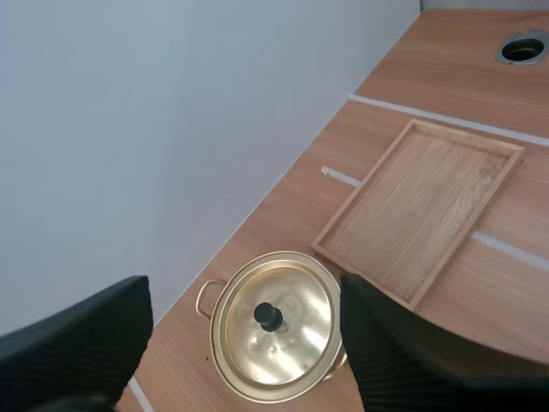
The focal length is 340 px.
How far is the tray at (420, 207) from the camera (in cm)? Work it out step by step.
Actual size ≈ 14.6 cm
Edges: (374, 166), (468, 235)
Apparent size = √((468 - 374)² + (235 - 166)²) = 117 px
Distance from the camera = focal length × actual size / apparent size = 340 × 14.6 / 117 = 42.4 cm
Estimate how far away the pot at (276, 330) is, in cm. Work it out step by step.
Actual size ≈ 14.7 cm
Edges: (248, 263), (306, 391)
Apparent size = √((306 - 248)² + (391 - 263)²) = 141 px
Distance from the camera = focal length × actual size / apparent size = 340 × 14.7 / 141 = 35.4 cm
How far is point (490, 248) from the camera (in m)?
0.38
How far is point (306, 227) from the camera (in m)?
0.48
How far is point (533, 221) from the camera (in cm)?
37.5
